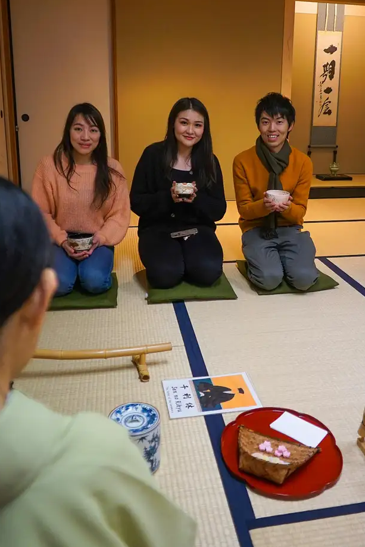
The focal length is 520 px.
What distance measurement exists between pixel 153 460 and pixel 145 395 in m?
0.41

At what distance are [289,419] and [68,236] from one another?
5.28 feet

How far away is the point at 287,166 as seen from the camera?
2.99 m

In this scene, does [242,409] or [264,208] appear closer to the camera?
[242,409]

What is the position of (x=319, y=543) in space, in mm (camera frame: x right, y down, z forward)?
(335, 661, 1263)

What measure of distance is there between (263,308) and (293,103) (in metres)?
4.60

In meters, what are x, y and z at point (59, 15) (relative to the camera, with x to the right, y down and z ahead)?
(-1.09, -2.29, 4.62)

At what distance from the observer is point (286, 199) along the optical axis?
2751 millimetres

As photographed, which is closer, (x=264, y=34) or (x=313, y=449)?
(x=313, y=449)

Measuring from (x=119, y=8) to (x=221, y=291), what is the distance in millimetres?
3203

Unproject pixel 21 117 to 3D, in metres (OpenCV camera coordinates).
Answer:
(-1.49, -1.44, 4.80)

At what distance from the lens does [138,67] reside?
4.85 meters

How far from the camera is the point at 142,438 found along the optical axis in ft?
4.51

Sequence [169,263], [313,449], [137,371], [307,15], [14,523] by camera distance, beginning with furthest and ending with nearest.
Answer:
[307,15], [169,263], [137,371], [313,449], [14,523]

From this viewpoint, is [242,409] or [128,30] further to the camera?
[128,30]

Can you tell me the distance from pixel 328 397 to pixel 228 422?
15.6 inches

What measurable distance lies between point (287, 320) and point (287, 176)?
0.94 m

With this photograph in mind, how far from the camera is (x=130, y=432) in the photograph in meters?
1.37

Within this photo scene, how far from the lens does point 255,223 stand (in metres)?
3.12

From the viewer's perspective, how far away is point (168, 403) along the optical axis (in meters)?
1.79

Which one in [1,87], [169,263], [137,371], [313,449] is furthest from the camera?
[1,87]

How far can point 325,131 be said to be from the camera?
21.8 feet

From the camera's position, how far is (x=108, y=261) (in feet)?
9.02
